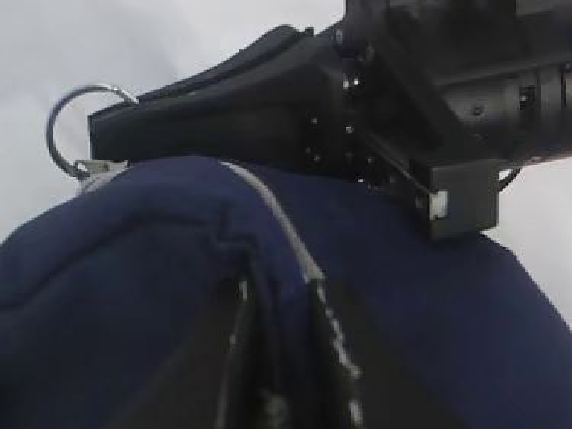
What's the distance between the surface at x=337, y=339 and the surface at x=301, y=299? Use a full sentence. The vector from the surface at x=337, y=339 to the surface at x=301, y=299 has a length of 12 mm.
Could you estimate how far the surface at x=142, y=72 is from the camera? Use a full sentence. Relative to the camera, the surface at x=142, y=72 sits at a depth of 461 mm.
What depth does the camera see the surface at x=337, y=339 at? Use a full sentence. From the lens, the surface at x=337, y=339 is about 97 mm away.
From this vantage point, how far off is the surface at x=424, y=411? Tell me briefly. The surface at x=424, y=411 sits 83 mm from the camera.
Give me the range from the camera to the surface at x=12, y=104. Tell me briefly. The depth of the surface at x=12, y=104 is 391 mm.
Find the depth of the surface at x=176, y=367. Use a full sentence. Seen from the camera, the surface at x=176, y=367 lies at a depth of 91 mm.
